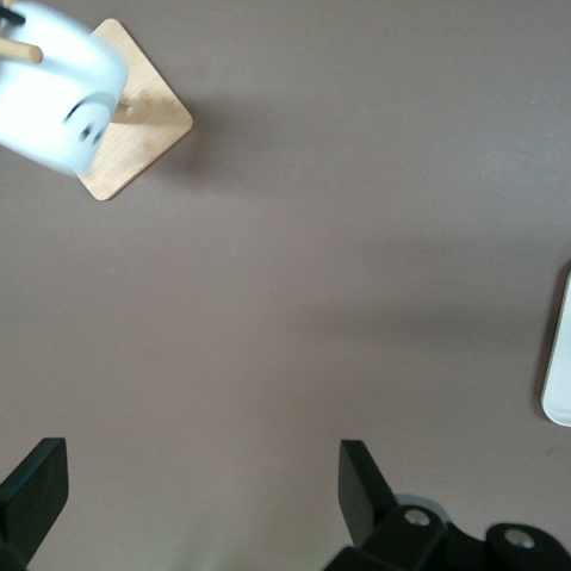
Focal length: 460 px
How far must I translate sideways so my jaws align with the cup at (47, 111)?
left 11.1 centimeters
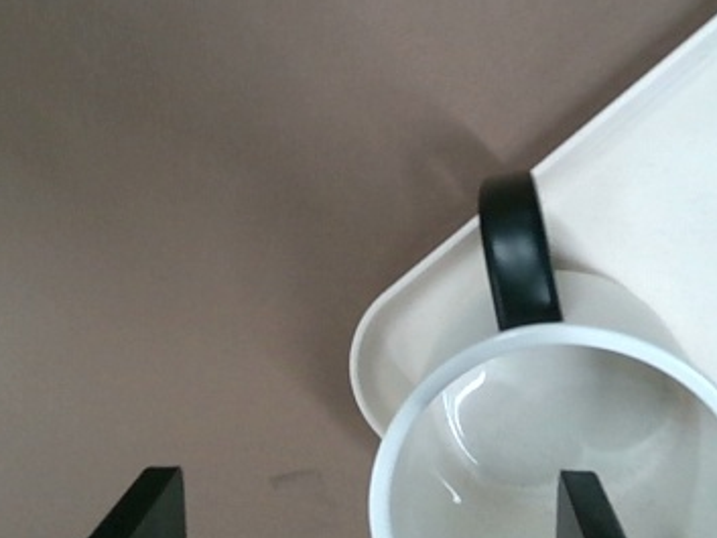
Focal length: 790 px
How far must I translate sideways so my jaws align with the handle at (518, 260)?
right 3.5 centimeters
